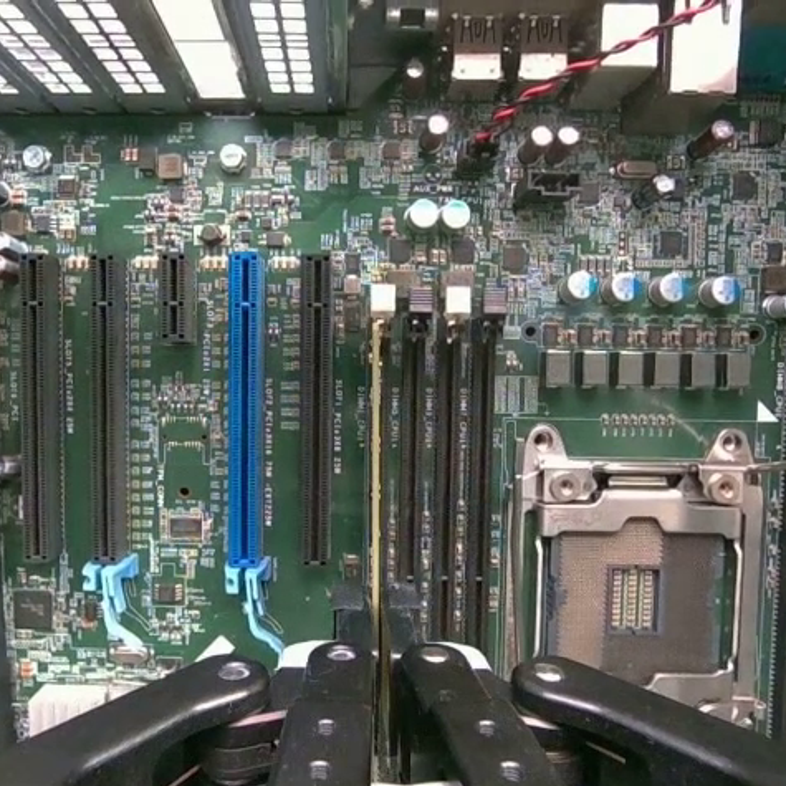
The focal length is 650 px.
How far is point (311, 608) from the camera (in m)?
0.198
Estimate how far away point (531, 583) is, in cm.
19.4
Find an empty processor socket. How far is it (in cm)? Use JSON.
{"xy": [632, 579], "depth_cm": 19.3}
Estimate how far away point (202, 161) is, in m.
0.193
